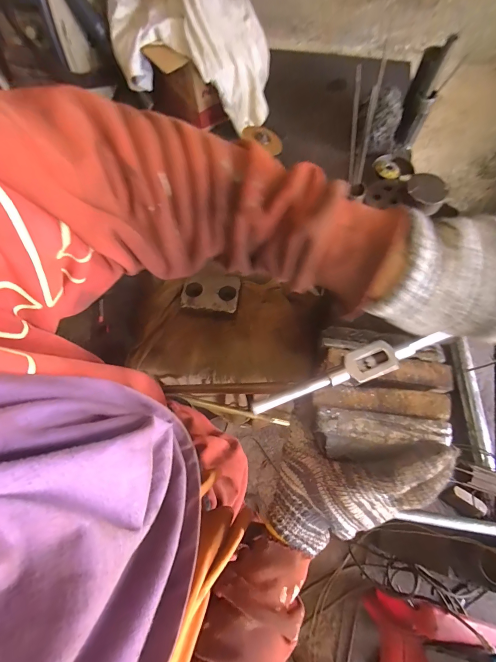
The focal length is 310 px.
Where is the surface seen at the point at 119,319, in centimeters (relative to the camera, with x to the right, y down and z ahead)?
(-20.8, -1.8, 50.5)

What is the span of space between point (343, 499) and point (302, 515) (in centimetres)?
5.4

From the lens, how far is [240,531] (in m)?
0.307

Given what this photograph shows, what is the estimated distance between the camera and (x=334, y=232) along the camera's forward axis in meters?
0.208

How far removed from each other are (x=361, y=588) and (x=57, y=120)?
139.6cm

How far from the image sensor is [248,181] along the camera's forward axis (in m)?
0.212

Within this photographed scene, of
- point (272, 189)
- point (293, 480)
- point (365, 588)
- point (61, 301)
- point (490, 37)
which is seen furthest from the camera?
point (365, 588)

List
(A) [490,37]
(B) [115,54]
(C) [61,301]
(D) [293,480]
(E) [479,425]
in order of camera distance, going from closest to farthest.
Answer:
(C) [61,301]
(D) [293,480]
(B) [115,54]
(A) [490,37]
(E) [479,425]

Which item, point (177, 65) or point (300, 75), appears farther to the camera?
point (300, 75)

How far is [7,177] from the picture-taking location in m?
0.166

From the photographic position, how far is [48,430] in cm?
16.7

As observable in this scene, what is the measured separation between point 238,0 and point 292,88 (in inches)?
7.92

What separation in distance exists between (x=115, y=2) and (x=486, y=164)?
105.4 centimetres

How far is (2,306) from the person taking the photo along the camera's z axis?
19.9cm

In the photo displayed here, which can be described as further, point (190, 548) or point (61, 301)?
point (61, 301)

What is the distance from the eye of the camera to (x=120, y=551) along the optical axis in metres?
0.155

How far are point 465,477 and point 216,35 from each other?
1204 mm

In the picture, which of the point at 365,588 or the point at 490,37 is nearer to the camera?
the point at 490,37

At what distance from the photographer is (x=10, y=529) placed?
131 mm

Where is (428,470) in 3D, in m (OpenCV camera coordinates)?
(0.154, 0.120, 0.255)

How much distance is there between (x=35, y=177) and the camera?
0.567ft

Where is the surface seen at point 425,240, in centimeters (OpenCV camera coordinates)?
(12.3, -6.2, 21.1)

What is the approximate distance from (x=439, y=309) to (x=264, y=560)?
279 millimetres
